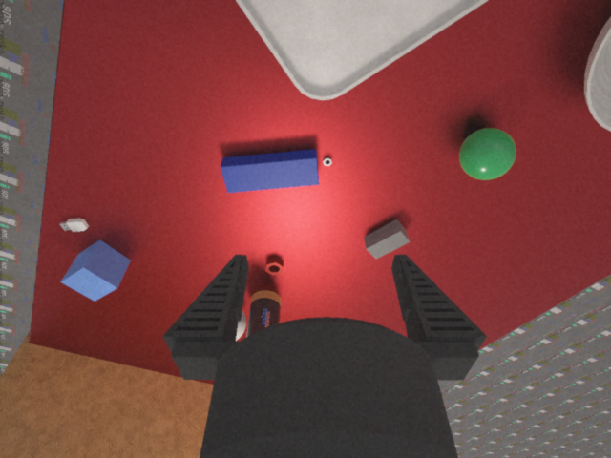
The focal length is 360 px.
### Find the real distance, not the image one, between the nut seen at (326,163) and the ball seen at (487,154). [inches]
6.9in

### Work out which of the ball seen at (487,154) and the cube seen at (96,271) is closer to the camera.
the ball

### distance from camera to the spot at (188,72)? [inches]
14.4in

### Looking at this photo, is the plug seen at (74,224) farther from the camera than the block seen at (270,171)?
yes

